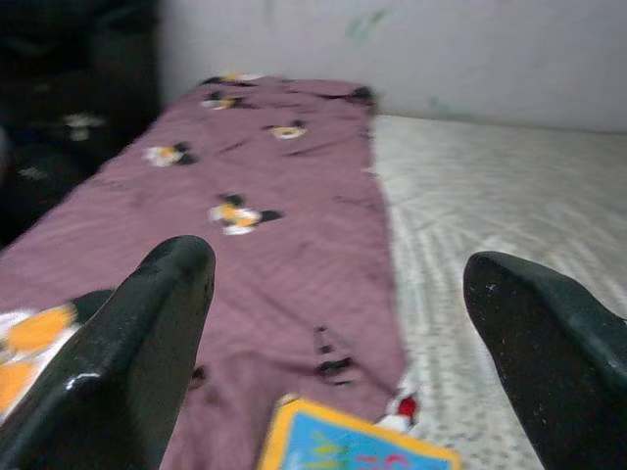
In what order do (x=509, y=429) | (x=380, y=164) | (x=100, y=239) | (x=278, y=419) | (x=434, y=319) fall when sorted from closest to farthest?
1. (x=278, y=419)
2. (x=509, y=429)
3. (x=434, y=319)
4. (x=100, y=239)
5. (x=380, y=164)

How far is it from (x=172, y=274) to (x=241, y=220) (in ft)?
2.149

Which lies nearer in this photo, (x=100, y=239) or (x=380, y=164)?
(x=100, y=239)

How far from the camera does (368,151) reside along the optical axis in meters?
1.033

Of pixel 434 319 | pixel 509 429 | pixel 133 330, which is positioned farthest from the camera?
pixel 434 319

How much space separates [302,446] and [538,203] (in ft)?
2.588

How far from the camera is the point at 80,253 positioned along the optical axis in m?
0.623

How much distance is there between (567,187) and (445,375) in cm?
73.8

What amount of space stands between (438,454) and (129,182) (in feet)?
2.462

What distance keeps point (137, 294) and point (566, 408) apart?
7.5 cm

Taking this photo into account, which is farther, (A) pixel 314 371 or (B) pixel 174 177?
(B) pixel 174 177

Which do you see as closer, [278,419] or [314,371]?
[278,419]

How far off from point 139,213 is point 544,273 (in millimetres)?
745

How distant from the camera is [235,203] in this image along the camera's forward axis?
77.8cm

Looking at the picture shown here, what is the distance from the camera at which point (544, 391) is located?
0.070 m

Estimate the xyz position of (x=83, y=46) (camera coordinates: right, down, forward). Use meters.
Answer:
(-0.589, -0.480, 1.014)

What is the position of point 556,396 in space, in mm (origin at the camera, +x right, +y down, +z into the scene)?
(41, 27, 66)

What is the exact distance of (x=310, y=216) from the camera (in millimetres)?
742

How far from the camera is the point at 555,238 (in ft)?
2.541

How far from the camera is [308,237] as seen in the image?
2.248 feet

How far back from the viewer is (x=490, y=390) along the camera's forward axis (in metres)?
0.475

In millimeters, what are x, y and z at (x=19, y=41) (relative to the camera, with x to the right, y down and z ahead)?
(-742, -484, 1004)

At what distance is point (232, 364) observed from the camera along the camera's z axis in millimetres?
398
